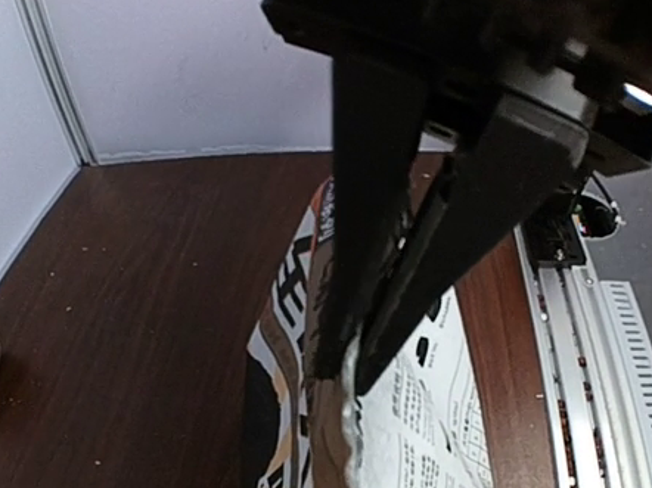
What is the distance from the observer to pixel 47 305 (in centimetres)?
57.0

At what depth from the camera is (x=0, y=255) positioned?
2.150 ft

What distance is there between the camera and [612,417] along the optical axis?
1.256 ft

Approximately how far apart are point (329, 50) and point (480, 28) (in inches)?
1.27

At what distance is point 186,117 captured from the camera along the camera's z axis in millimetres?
811

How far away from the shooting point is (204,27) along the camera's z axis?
704 millimetres

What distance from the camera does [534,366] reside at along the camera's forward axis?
43.9 cm

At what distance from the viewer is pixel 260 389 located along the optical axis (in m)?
0.28

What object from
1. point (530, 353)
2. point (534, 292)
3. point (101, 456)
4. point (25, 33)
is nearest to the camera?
point (101, 456)

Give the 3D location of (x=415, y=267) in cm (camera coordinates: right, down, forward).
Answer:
(1.9, 0.5, 10.7)

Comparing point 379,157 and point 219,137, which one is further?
point 219,137

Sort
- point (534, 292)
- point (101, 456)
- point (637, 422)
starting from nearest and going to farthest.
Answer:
point (637, 422) → point (101, 456) → point (534, 292)

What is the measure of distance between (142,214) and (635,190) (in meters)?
0.71

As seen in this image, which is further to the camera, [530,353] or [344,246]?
[530,353]

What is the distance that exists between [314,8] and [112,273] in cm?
58.3

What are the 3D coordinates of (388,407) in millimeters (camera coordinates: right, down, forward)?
(24, 63, 184)

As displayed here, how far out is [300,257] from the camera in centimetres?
26.4

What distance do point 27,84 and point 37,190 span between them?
0.18 metres

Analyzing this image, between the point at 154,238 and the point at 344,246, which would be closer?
the point at 344,246

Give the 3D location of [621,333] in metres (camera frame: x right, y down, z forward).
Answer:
(0.309, 0.089, 0.449)

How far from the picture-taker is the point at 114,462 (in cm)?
40.4

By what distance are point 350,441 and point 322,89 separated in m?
0.70

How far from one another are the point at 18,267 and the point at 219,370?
0.39 metres
